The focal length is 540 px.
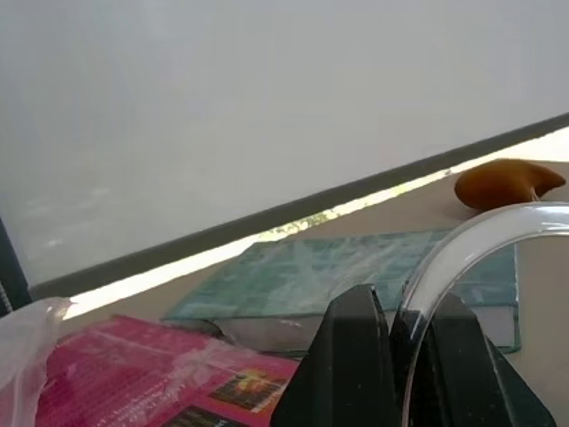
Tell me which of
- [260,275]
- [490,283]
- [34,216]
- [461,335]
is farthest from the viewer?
[34,216]

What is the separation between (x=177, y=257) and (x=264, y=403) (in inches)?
19.63

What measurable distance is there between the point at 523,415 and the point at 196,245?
707 millimetres

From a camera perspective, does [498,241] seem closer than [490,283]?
Yes

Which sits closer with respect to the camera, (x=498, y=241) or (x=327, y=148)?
(x=498, y=241)

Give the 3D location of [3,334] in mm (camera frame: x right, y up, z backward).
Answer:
(-147, -64, -291)

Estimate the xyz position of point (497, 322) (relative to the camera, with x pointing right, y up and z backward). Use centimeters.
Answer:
(12.6, -6.4, -30.6)

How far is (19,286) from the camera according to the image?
0.673 m

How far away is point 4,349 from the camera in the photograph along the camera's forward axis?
0.271m

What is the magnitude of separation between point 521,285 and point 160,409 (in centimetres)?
26.8

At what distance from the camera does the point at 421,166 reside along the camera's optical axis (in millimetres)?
886

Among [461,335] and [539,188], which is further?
[539,188]

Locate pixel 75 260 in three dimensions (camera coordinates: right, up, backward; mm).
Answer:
(-258, -60, -692)

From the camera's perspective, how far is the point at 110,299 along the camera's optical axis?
0.712 metres

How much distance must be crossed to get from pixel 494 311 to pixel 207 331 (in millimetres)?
199

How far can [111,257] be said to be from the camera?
710mm

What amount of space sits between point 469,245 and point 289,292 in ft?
1.081

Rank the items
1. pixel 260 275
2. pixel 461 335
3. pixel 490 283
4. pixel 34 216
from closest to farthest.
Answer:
pixel 461 335
pixel 490 283
pixel 260 275
pixel 34 216

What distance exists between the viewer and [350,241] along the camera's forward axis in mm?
496

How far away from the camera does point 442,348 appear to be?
7.0 centimetres

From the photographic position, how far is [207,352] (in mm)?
334

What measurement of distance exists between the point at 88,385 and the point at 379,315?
29.5 cm

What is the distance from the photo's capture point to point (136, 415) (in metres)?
0.280
